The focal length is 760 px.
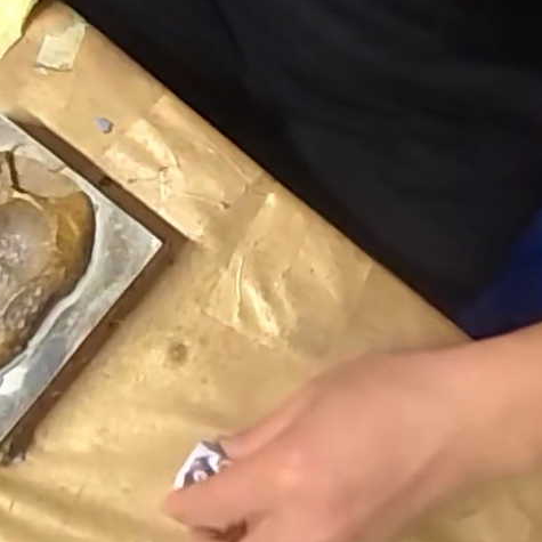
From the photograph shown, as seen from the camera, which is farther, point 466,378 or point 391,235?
point 391,235

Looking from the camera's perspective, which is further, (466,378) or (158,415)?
(158,415)

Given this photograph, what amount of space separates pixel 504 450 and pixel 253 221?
0.483ft

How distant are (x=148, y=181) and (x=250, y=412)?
0.114 metres

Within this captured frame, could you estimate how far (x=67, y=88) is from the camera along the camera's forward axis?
1.155 ft

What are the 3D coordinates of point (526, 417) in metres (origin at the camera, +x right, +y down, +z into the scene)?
(0.087, 0.049, 0.265)

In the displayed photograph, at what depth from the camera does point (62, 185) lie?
32.5 cm

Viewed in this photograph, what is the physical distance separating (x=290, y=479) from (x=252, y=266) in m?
0.106

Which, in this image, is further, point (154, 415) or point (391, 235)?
point (391, 235)

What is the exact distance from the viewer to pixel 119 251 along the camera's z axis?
320 millimetres

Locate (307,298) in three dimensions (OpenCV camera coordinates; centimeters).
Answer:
(1.6, 1.1, 34.5)

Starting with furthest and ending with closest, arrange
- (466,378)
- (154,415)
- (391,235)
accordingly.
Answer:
(391,235), (154,415), (466,378)

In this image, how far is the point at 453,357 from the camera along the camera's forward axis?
0.903 feet

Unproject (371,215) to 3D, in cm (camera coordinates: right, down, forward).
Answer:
(5.5, -3.2, 41.6)

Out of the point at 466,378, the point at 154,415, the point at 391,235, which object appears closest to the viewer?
the point at 466,378

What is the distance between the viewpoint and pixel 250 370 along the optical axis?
0.342m

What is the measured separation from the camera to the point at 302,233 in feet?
1.149

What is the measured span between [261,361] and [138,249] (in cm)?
7.5

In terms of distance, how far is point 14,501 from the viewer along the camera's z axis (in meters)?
0.329

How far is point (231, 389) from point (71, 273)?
87mm

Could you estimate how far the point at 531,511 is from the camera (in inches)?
13.42

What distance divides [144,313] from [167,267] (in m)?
0.023

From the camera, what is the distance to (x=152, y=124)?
35.2 cm
